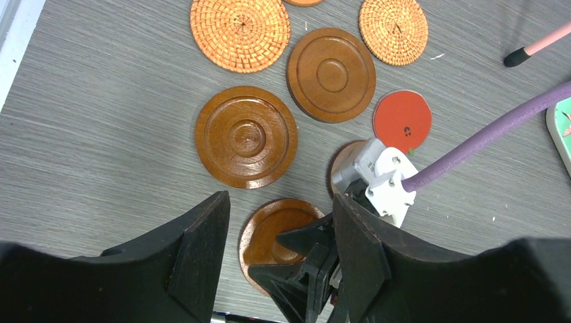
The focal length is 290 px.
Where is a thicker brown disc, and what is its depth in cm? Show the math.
Pixel: (288, 213)
Opposite edges: (242, 272), (310, 204)
Span in the image = sqrt((310 - 242)**2 + (272 - 204)**2) = 96 px
Real span ~ 10.4 cm
Depth = focal length * real span / span in the image = 290 * 10.4 / 96 = 31.4 cm
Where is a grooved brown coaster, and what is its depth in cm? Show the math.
Pixel: (332, 75)
Opposite edges: (331, 28), (331, 122)
Span in the image = 122 - 28 = 94 px
Real span ~ 10.9 cm
Depth = focal length * real span / span in the image = 290 * 10.9 / 94 = 33.6 cm
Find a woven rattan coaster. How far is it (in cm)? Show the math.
Pixel: (240, 27)
Opposite edges: (194, 36), (289, 36)
Span in the image = 289 - 194 = 95 px
Real span ~ 10.3 cm
Depth = focal length * real span / span in the image = 290 * 10.3 / 95 = 31.4 cm
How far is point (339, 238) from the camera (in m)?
0.130
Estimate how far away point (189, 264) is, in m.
0.087
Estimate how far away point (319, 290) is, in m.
0.190
